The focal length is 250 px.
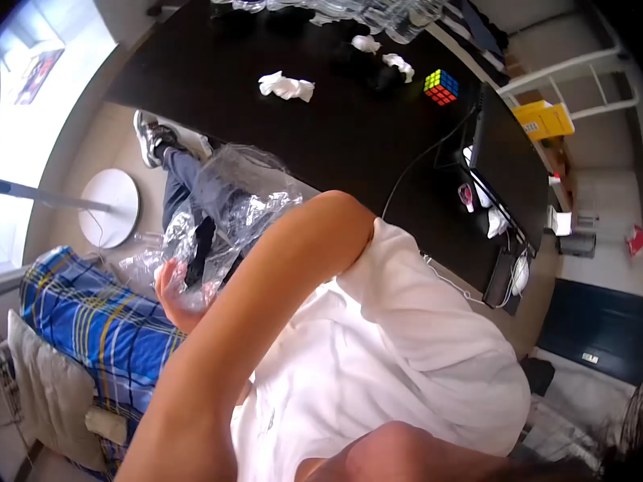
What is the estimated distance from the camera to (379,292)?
21.2 centimetres

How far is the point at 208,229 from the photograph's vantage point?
43.7 cm

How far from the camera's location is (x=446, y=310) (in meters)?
0.186

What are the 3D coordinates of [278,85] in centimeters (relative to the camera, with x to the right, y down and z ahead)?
(-6.3, -24.4, 32.6)

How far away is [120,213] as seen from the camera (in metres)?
0.765

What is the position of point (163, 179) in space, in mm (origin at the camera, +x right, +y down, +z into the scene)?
(-627, -257, 826)

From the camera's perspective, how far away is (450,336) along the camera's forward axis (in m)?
0.178

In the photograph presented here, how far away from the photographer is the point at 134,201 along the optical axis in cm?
79.0

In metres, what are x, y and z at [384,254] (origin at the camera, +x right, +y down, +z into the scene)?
(0.057, 0.012, 0.218)

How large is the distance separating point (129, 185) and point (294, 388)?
38.38 inches

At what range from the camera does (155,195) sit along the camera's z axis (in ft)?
2.763

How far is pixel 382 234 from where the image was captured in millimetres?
230

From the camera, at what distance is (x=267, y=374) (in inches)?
15.39
